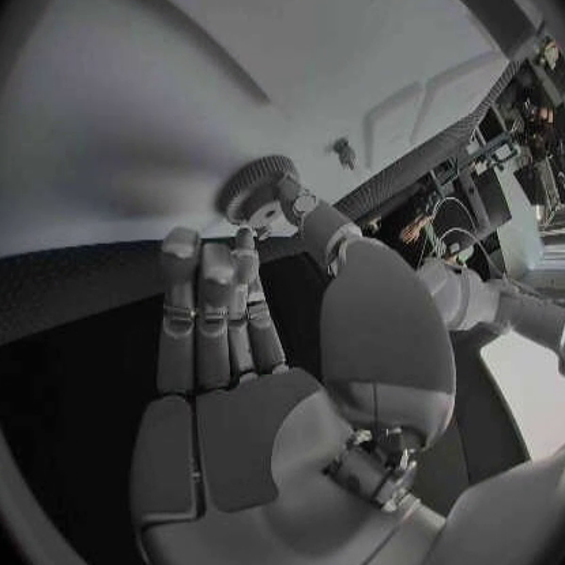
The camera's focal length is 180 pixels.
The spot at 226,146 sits 3 in from the camera.
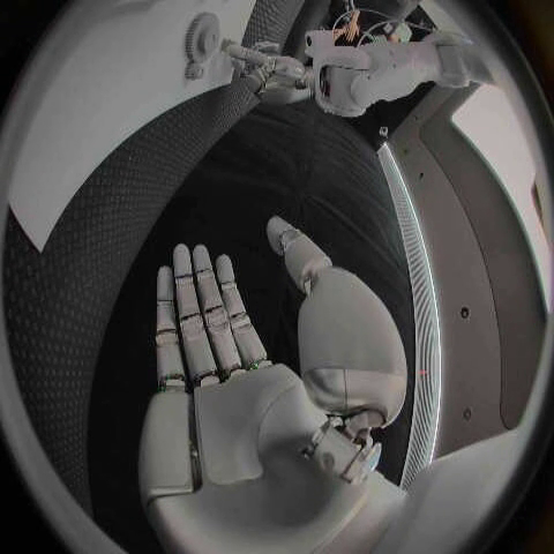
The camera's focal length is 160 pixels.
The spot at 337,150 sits 49 in from the camera.
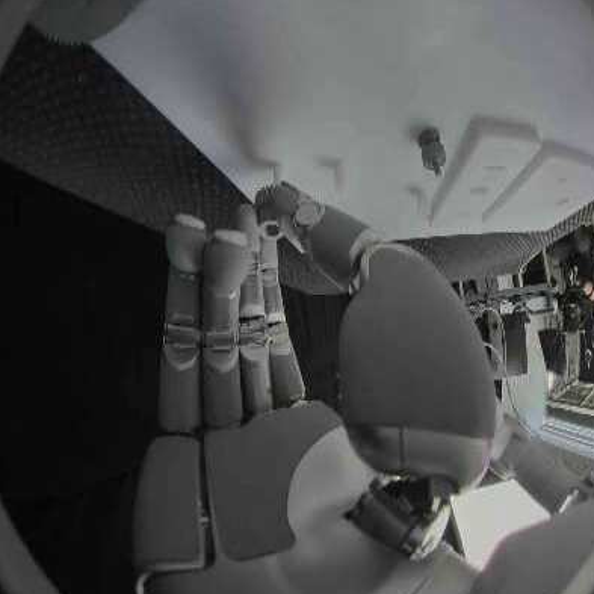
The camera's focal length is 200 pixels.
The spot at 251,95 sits 3 in from the camera.
